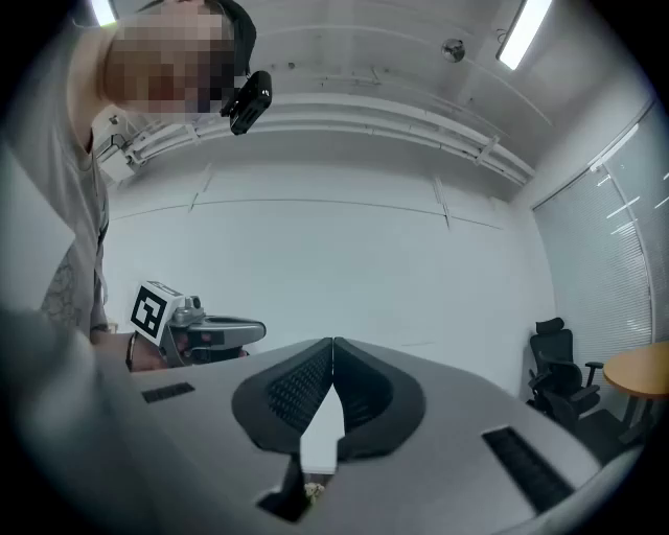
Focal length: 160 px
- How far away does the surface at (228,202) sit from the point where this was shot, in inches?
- ~44.4 in
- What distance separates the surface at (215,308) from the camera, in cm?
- ~89.8 cm
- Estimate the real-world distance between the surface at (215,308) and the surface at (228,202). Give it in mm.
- ~864 mm
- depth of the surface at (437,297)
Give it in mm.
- ~1017 mm
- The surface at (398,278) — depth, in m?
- ~1.040 m
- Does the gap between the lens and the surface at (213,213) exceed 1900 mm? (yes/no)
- No
